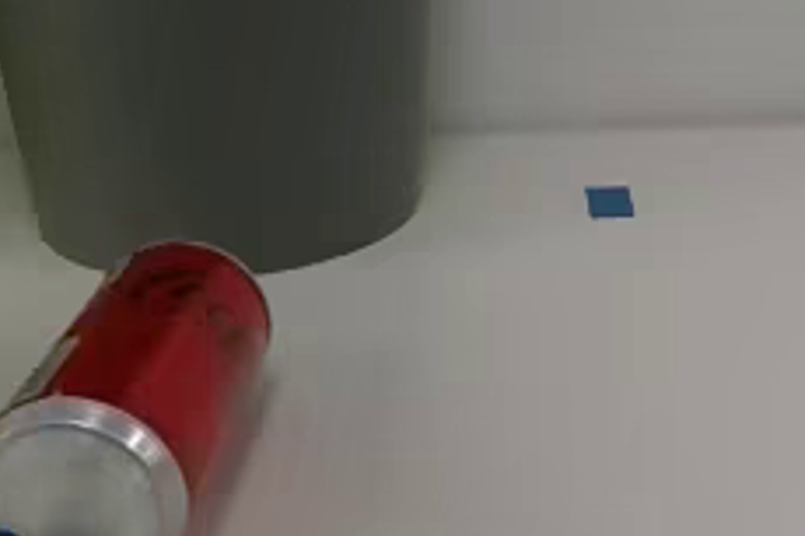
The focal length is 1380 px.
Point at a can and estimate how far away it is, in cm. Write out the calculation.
Position in the image: (106, 450)
Opposite edges: (50, 353), (204, 479)
Apparent span = sqrt((204 - 50)**2 + (479 - 353)**2) = 199 px
Actual span ~ 4.9 cm
Depth = focal length * actual span / apparent span = 1380 * 4.9 / 199 = 34.0 cm
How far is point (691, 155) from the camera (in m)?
0.649
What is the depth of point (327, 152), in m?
0.515
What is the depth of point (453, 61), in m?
0.680
